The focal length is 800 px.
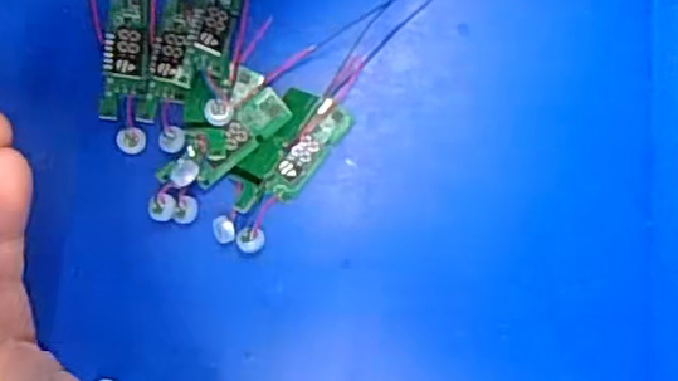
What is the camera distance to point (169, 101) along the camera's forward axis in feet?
0.811

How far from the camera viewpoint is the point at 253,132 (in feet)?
0.786

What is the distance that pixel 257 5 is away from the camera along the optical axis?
256mm

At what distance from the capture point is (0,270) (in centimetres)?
18.6

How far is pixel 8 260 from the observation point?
0.187m

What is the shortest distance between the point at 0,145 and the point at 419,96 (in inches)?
4.86

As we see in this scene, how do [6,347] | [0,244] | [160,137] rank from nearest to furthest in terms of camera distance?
[6,347]
[0,244]
[160,137]

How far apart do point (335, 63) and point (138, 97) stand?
2.41 inches

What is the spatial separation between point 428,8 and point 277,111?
2.38 inches

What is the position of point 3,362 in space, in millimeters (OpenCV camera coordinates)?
(-59, 30, 143)

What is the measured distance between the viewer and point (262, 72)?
25.1cm

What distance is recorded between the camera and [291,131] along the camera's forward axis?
24.1 cm

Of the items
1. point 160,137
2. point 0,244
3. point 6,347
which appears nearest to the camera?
point 6,347

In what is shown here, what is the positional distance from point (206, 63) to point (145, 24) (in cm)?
2.8

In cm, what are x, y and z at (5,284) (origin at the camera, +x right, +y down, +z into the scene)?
(-7.7, 2.2, 18.8)

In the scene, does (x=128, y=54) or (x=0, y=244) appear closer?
(x=0, y=244)

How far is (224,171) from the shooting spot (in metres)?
0.240

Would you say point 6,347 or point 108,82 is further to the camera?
point 108,82

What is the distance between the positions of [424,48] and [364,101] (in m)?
0.026

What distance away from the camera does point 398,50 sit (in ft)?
0.832

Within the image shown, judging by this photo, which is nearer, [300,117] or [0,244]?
[0,244]

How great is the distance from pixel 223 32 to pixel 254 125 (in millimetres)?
30

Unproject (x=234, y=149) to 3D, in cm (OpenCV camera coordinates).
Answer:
(-3.1, -1.2, 23.8)
